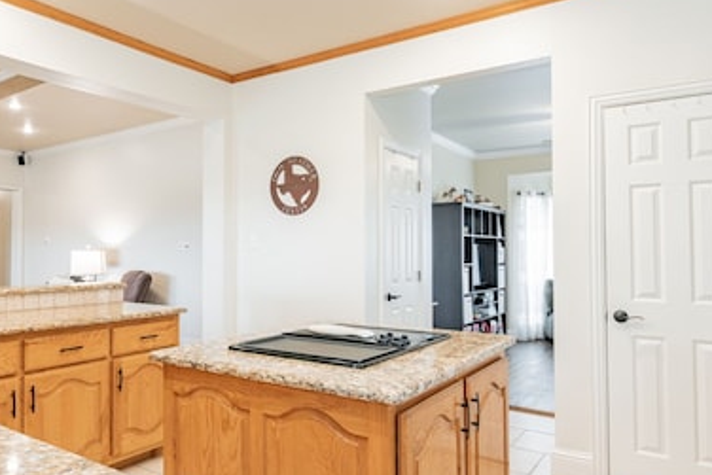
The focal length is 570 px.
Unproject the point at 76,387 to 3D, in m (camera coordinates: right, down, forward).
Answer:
(-1.42, 0.76, 2.70)

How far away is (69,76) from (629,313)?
3.26m

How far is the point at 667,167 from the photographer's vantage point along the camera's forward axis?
3.01 m

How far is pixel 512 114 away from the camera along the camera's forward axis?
6250 millimetres

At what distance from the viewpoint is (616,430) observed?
10.1 feet

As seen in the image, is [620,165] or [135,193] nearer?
[620,165]

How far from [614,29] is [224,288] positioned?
2.92 metres

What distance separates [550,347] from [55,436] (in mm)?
6109

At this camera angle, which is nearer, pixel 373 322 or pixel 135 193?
pixel 373 322

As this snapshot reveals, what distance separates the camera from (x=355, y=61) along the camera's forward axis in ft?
12.6

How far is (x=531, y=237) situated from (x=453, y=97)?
322cm

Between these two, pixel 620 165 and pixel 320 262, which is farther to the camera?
pixel 320 262

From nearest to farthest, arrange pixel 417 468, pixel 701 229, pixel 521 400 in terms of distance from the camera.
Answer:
pixel 417 468
pixel 701 229
pixel 521 400

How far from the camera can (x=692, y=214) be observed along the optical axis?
9.71ft

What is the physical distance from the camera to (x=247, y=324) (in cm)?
424

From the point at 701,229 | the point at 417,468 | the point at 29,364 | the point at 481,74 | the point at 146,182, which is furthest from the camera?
the point at 146,182

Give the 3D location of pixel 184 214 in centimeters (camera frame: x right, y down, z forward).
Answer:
(-182, -24, 578)

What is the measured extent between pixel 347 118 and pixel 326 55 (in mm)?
469

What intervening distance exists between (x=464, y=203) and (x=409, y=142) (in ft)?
6.80

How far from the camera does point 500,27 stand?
3.38 m

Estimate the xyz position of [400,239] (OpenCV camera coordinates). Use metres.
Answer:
(0.30, 0.01, 4.24)

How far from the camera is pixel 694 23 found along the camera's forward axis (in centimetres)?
296

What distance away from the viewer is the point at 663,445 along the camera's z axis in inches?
118
